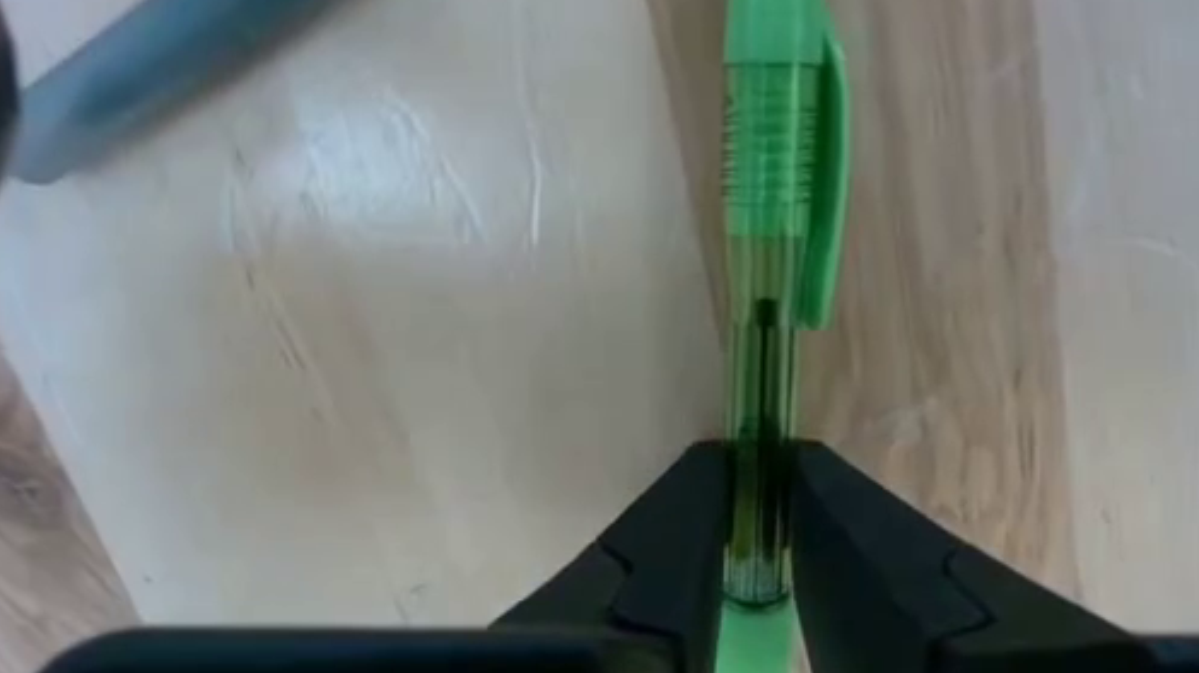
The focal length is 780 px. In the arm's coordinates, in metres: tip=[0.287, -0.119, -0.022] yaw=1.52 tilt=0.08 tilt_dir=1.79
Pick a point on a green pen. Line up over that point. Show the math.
Green pen: at (773, 124)
Spot straight below the gripper: (757, 483)
Gap right in the image ≈ -0.001 m
Gap up in the image ≈ 0.049 m
Image right, in the arm's axes = (cos(yaw), sin(yaw)) = (cos(1.52), sin(1.52)) = (0.051, 0.999)
Image up, in the arm's axes = (-sin(yaw), cos(yaw)) = (-0.999, 0.051)
Move = gap right × image right + gap up × image up = -0.001 × (0.051, 0.999) + 0.049 × (-0.999, 0.051) = (-0.049, 0.001) m
New position = tip + move = (0.287, -0.119) + (-0.049, 0.001) = (0.238, -0.118) m
Distance to move = √((-0.049)² + 0.001²) = 0.049 m
Lined up before the move (within 0.02 m)? 0.049 ≥ 0.02, so no
